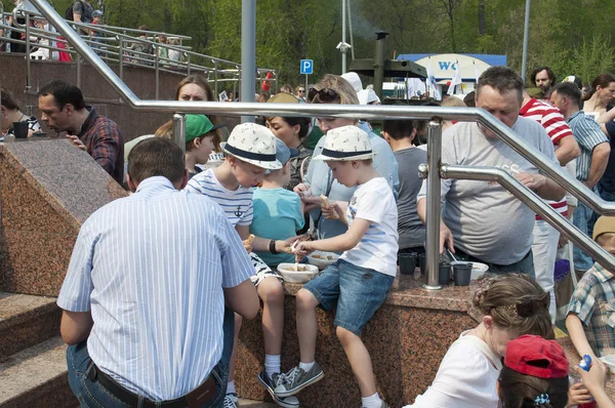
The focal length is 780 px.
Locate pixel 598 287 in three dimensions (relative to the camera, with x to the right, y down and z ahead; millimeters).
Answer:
(1488, 428, 3973)

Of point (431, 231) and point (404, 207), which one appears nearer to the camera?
point (431, 231)

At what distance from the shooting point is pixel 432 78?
16734 mm

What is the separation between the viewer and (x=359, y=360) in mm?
3740

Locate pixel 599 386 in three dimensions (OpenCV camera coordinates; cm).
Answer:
(117, 73, 311)

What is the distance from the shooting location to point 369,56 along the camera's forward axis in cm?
5347

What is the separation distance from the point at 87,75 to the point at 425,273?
12.1m

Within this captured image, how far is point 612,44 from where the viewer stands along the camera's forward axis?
56.7 meters

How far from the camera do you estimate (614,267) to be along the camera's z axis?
3.51 meters

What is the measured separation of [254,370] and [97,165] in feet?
5.41

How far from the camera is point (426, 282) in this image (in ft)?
12.8

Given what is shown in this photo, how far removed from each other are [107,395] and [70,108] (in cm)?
303

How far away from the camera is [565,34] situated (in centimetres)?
5494

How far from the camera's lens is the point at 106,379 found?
9.16 feet

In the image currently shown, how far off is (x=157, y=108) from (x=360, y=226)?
1243 millimetres

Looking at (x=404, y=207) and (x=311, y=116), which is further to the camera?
(x=404, y=207)

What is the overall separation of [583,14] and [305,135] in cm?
5577

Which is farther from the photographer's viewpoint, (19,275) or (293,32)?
(293,32)

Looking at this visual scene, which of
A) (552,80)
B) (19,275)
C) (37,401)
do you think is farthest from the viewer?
(552,80)

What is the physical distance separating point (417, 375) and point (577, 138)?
13.8 ft

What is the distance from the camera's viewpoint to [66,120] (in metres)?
5.36

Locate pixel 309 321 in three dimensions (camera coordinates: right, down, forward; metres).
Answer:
(0.01, 0.59, 3.87)

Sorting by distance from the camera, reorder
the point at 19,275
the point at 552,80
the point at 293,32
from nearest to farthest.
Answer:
the point at 19,275, the point at 552,80, the point at 293,32
